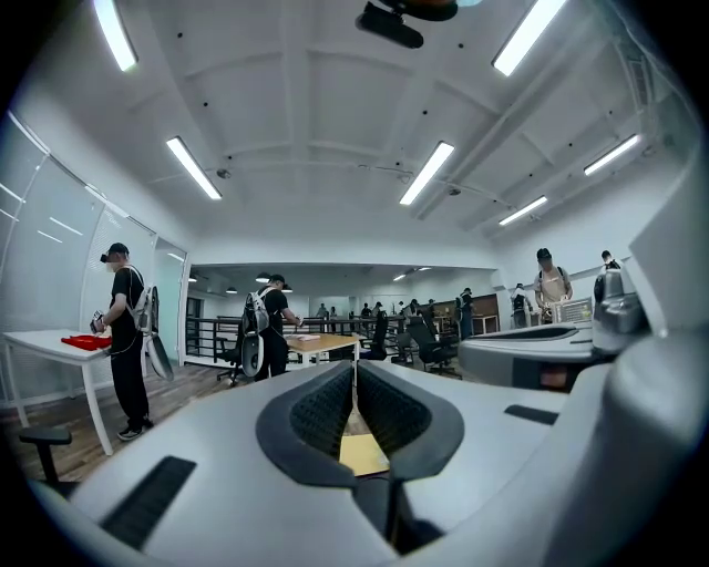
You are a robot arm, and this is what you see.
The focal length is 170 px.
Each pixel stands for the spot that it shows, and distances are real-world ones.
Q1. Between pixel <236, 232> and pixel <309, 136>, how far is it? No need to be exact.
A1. ~2.6 m

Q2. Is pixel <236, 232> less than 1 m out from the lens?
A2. nope

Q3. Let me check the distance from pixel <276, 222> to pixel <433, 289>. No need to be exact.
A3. ~5.5 m

